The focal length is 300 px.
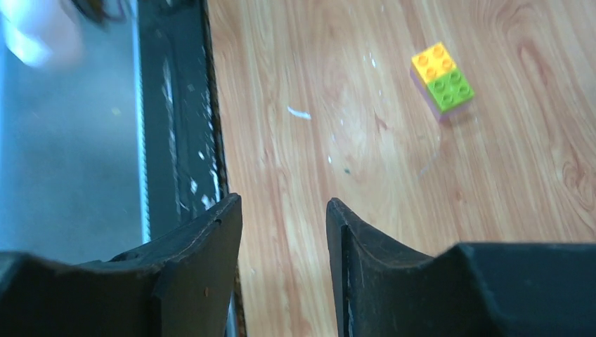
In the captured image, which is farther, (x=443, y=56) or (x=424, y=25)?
(x=424, y=25)

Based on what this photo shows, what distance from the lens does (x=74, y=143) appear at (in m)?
0.499

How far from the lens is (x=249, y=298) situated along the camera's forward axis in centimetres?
36.1

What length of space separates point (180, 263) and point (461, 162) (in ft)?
1.020

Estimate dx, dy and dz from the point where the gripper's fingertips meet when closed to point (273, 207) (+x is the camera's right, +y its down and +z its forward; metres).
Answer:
(-0.020, 0.032, 0.219)

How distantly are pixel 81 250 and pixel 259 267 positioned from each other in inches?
11.81

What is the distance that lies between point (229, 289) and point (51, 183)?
0.539 metres

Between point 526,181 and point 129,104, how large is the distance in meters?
0.529

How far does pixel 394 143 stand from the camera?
1.095ft

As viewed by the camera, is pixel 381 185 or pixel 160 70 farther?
pixel 160 70

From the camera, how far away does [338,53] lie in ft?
1.221

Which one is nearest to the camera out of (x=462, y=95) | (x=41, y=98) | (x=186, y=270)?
(x=186, y=270)

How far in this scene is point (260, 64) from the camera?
0.406 metres

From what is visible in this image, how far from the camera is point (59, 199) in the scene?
49.0 cm

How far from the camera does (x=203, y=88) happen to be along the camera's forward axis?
1.416 feet

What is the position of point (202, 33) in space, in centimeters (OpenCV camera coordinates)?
(-13.8, -20.0, 44.8)

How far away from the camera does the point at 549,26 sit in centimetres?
30.1

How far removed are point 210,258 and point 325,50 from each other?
0.339 m

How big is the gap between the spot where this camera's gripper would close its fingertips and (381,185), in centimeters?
20.9

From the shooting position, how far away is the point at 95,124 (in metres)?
0.489

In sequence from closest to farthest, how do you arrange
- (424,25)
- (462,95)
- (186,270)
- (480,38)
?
(186,270)
(462,95)
(480,38)
(424,25)

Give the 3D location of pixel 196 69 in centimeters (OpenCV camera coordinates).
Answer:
(-14.5, -14.4, 44.1)

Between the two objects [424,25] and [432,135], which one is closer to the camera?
[432,135]

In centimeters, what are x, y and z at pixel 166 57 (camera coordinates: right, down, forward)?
(-19.8, -16.9, 46.0)

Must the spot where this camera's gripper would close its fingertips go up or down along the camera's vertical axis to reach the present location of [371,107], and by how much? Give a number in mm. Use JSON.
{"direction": "up", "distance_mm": 87}

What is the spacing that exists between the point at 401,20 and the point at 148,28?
388 mm

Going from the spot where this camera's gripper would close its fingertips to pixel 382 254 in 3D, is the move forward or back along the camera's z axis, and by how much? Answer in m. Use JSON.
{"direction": "back", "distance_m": 0.071}
